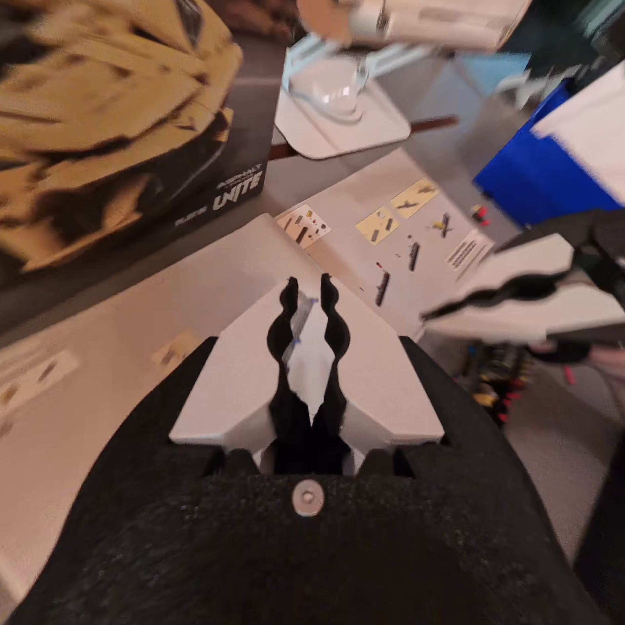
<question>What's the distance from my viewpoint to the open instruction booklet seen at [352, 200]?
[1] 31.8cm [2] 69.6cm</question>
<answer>[1] 31.8cm</answer>
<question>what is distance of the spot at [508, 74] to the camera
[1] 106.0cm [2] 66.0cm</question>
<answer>[2] 66.0cm</answer>
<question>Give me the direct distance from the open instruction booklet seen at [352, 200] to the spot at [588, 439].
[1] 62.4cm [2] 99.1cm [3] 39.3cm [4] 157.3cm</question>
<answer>[3] 39.3cm</answer>
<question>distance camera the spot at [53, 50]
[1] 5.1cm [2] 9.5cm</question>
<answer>[2] 9.5cm</answer>
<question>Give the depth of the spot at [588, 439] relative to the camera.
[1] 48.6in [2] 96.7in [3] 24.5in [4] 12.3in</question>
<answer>[4] 12.3in</answer>
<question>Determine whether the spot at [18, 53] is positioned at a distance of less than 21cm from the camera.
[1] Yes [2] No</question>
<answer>[1] Yes</answer>
